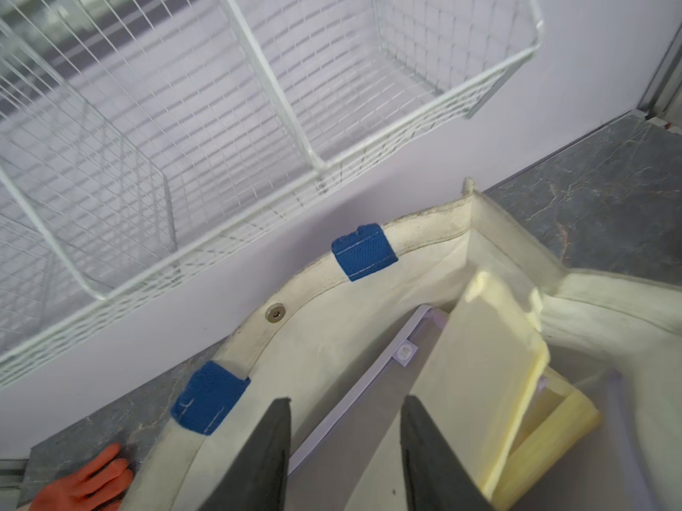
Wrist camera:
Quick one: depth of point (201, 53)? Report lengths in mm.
217 mm

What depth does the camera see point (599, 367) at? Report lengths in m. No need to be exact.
0.18 m

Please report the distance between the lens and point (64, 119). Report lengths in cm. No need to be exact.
21 cm

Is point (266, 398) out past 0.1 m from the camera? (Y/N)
Y

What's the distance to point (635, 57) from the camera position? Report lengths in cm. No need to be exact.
39 cm

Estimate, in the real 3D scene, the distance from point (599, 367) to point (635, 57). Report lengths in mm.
441 mm

